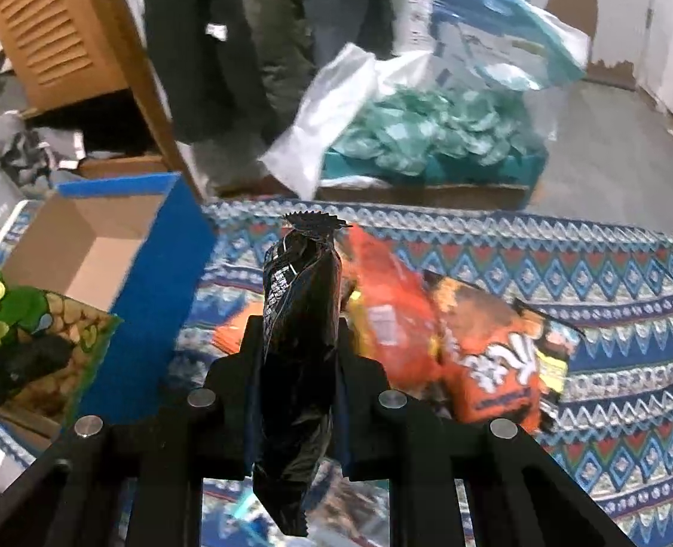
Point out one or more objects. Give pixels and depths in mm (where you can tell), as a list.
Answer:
- black snack bag (299, 328): 95 mm
- patterned cloth (621, 328)

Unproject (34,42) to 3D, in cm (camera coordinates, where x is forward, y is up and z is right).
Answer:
(52.3, 54.0, -71.2)

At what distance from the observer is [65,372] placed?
0.14 metres

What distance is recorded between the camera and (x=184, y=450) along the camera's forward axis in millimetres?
62

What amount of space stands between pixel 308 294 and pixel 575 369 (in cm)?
33.9

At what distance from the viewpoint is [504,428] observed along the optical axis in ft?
0.23

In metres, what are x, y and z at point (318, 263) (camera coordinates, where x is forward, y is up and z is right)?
(0.094, 0.003, -0.004)

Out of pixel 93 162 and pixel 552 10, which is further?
pixel 552 10

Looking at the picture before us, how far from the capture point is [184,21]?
46.2cm

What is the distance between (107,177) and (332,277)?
1.08 metres

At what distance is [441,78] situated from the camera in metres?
0.55

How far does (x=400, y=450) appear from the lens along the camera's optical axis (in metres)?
0.07

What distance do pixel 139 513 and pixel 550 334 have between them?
350 mm

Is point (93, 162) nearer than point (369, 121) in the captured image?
No

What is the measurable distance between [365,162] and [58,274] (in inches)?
18.14

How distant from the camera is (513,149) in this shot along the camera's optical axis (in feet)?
1.51

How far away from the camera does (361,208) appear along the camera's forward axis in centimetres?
41.4

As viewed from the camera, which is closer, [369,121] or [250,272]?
[250,272]
